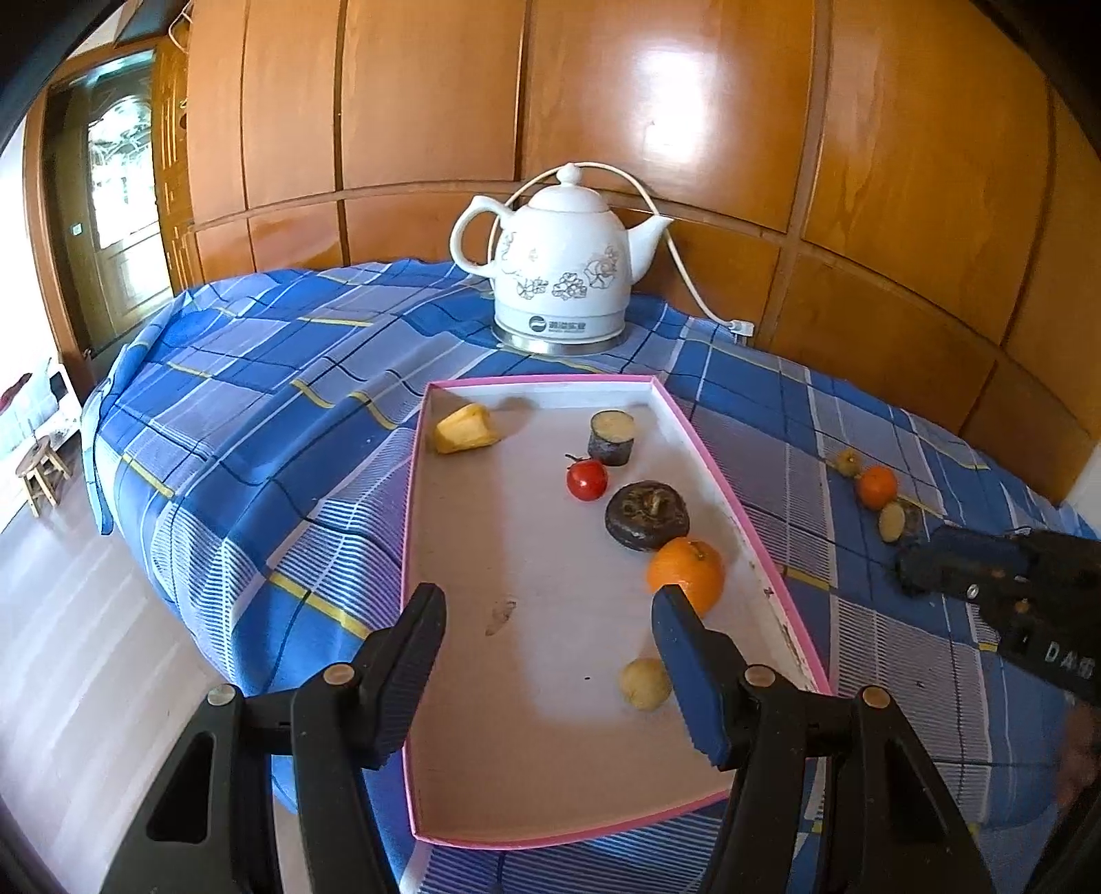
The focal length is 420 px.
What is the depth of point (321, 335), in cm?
45.0
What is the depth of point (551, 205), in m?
0.35
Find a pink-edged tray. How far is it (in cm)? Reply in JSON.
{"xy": [525, 746], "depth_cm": 15.8}
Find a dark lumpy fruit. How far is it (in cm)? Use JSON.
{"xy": [647, 514], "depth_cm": 23.1}
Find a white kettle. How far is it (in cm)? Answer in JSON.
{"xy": [563, 268], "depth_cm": 36.4}
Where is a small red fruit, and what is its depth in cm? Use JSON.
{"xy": [586, 479], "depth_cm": 25.7}
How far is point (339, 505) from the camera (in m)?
0.25
